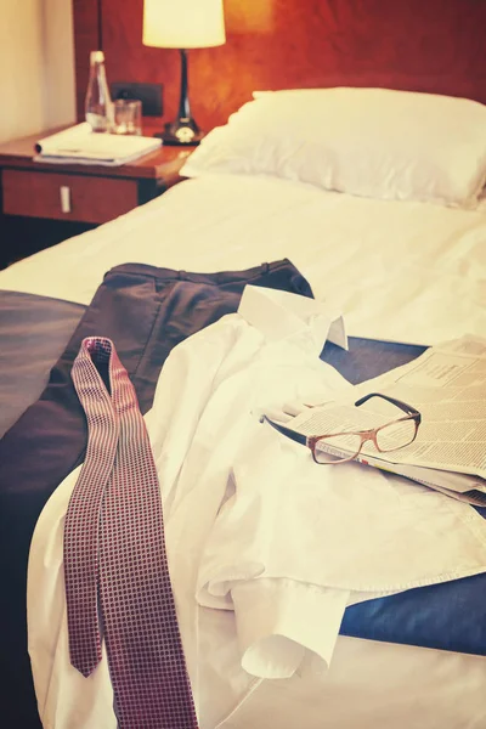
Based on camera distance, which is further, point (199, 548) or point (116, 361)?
point (116, 361)

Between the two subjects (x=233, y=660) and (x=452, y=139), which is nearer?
(x=233, y=660)

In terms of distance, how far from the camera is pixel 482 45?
2404 mm

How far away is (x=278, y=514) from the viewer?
2.69ft

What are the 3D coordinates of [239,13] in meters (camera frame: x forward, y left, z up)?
(2.58, 0.01, 1.05)

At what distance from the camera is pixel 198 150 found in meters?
2.38

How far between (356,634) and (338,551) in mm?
75

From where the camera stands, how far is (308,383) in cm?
108

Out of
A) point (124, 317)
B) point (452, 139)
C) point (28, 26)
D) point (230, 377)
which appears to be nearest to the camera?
point (230, 377)

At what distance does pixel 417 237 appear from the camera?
6.09 feet

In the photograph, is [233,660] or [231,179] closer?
[233,660]

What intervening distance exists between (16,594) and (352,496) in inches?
13.6

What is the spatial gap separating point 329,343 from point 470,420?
13.7 inches

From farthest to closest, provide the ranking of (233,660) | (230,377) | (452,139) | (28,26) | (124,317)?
(28,26) > (452,139) > (124,317) > (230,377) > (233,660)

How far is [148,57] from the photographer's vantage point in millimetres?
2727

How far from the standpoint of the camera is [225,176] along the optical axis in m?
2.29

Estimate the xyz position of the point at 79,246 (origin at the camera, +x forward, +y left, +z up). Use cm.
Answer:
(171, 32, 24)

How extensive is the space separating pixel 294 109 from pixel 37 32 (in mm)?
949

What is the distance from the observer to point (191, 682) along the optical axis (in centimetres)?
78

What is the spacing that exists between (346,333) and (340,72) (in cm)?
147

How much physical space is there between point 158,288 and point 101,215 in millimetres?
1061

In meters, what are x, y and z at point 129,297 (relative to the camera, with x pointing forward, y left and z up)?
(1.30, 0.17, 0.10)

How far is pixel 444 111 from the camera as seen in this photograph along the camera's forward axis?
226 cm
